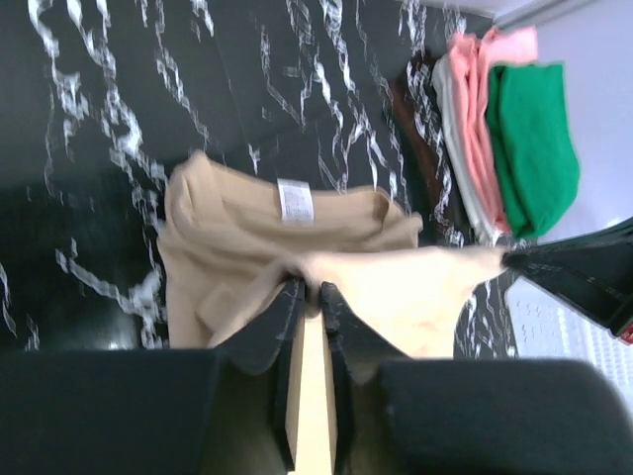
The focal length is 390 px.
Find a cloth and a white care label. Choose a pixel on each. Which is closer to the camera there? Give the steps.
Cloth: at (526, 116), depth ~ 42.1 cm
White care label: at (298, 210), depth ~ 28.2 cm
Depths: 28.2 < 42.1
Answer: white care label
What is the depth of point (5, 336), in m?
0.17
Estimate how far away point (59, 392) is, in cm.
3.2
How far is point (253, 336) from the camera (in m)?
0.09
